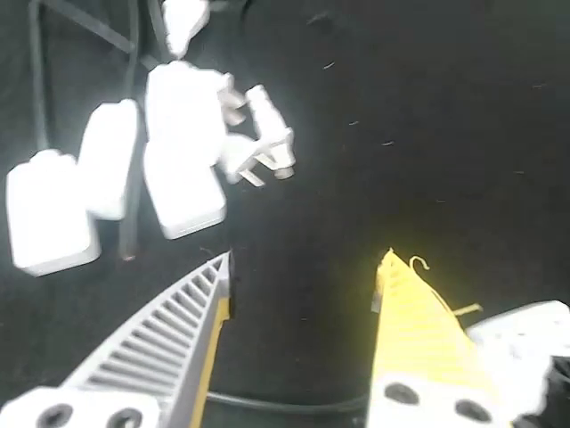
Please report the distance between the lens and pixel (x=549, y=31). about 11.8 in
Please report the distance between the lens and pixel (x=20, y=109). about 8.5 in
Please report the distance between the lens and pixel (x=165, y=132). about 7.4 in
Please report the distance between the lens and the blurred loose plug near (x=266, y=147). about 8.4 in
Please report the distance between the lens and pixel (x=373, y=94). about 10.1 in
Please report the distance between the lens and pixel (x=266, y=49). about 10.0 in
